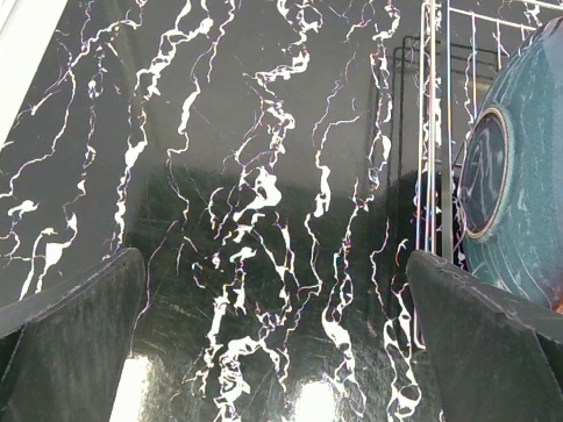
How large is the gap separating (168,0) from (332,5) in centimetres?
17.9

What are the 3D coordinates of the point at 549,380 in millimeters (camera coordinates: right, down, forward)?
(44, 28, 73)

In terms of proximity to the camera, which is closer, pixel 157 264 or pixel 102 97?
pixel 157 264

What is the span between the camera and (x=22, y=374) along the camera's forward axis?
0.259ft

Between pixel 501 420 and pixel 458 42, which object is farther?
pixel 458 42

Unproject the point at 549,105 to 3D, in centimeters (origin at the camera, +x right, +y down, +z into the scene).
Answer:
(15.0, -5.9, 24.9)

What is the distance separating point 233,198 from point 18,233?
18.2 centimetres

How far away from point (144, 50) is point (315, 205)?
0.759 feet

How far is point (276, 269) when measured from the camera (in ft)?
1.298

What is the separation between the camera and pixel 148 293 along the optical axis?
14.76 inches

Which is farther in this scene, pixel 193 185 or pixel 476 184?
pixel 193 185

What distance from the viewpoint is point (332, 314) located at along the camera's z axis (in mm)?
389

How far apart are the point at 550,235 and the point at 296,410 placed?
0.231 m

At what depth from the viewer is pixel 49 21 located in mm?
449

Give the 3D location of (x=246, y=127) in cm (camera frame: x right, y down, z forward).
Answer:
(-3.4, -8.1, 43.7)

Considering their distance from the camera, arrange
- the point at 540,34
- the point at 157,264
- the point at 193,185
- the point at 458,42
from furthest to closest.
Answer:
1. the point at 458,42
2. the point at 193,185
3. the point at 157,264
4. the point at 540,34

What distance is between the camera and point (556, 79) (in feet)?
0.814

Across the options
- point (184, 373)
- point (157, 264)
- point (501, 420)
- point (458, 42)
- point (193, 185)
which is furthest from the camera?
point (458, 42)

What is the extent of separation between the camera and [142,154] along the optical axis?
414 millimetres

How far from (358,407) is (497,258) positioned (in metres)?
0.169

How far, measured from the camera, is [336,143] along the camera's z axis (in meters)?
0.445

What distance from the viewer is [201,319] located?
0.374 meters

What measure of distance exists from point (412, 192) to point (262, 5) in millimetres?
259
